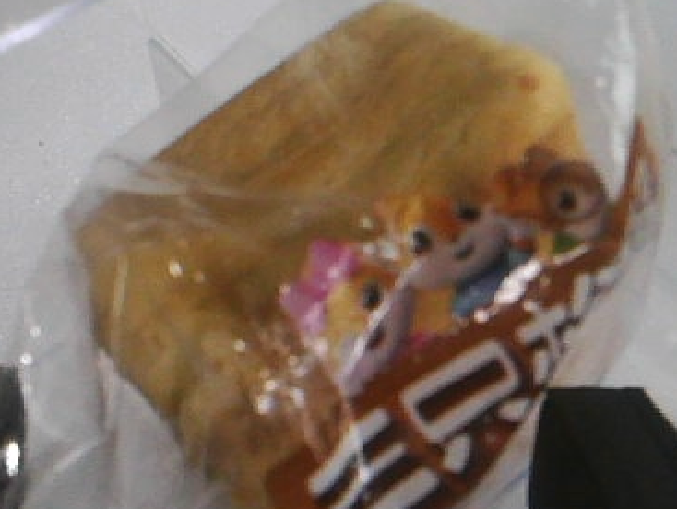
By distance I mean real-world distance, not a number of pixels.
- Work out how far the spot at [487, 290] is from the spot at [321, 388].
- Straight-line distance, the spot at [487, 290] to the spot at [321, 388]: 2.4 cm.
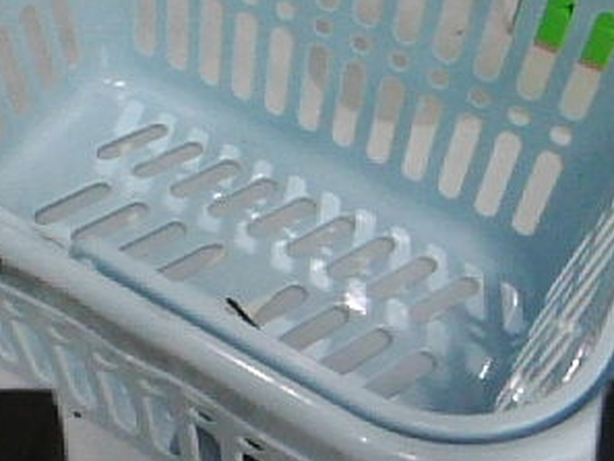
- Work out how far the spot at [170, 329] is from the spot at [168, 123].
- Straight-line distance, the spot at [170, 329] to the spot at [168, 123]: 28.4 cm.
